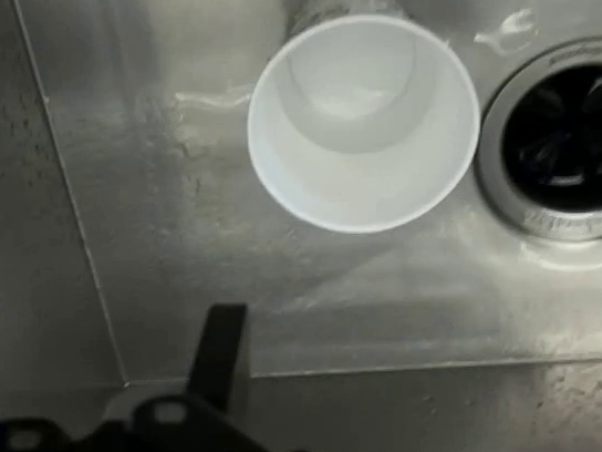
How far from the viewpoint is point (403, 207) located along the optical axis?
0.332 m

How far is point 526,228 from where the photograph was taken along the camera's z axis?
457mm

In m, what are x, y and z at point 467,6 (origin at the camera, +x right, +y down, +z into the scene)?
(0.082, -0.108, 0.401)

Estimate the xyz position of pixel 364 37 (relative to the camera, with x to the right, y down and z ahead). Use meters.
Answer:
(0.031, -0.092, 0.398)

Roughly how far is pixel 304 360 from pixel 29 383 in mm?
181

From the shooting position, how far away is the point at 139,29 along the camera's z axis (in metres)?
0.409

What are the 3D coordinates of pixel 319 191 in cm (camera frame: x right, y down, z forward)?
(0.8, -1.5, 34.2)

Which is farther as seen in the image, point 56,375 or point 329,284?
point 329,284

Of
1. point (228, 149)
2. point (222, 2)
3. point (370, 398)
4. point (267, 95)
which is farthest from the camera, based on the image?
point (370, 398)

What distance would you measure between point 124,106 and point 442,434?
0.826 ft

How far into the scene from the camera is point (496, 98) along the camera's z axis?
0.423 m

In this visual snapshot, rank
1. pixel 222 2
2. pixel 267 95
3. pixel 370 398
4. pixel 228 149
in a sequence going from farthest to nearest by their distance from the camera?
pixel 370 398 > pixel 228 149 > pixel 222 2 > pixel 267 95

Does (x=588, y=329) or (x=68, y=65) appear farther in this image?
(x=588, y=329)

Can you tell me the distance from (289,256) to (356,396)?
0.097m

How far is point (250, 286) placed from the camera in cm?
47.9

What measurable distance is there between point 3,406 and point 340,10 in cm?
22.2

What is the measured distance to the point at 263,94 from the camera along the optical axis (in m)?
0.314

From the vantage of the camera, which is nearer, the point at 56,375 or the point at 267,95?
the point at 267,95

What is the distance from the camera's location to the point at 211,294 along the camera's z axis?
1.583 feet

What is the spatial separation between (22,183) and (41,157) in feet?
0.099

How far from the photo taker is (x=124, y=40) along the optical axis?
1.352 ft

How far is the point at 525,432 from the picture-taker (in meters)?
0.452

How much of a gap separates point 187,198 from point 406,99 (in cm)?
13.9
